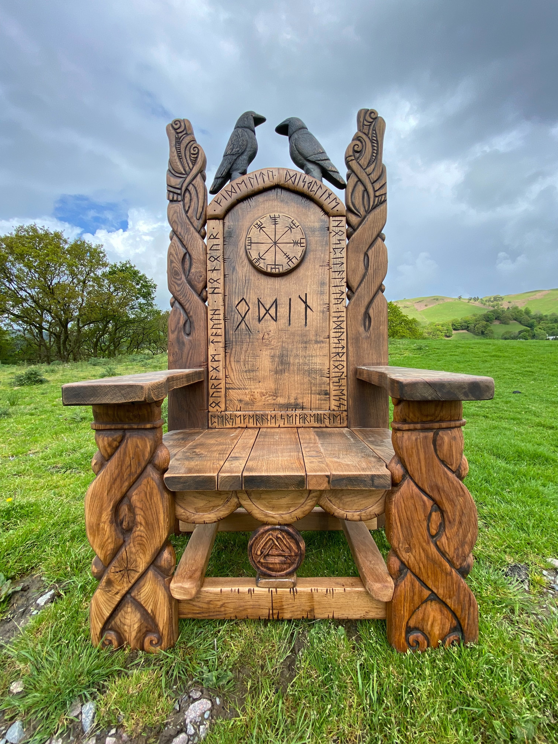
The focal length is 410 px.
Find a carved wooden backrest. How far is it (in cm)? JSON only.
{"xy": [278, 300], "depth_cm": 143.0}
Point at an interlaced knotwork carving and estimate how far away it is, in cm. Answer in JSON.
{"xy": [365, 267], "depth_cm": 143.5}
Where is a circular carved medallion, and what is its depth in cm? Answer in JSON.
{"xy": [275, 244], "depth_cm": 141.2}
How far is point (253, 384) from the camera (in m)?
1.423
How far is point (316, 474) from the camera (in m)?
0.933
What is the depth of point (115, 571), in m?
0.969
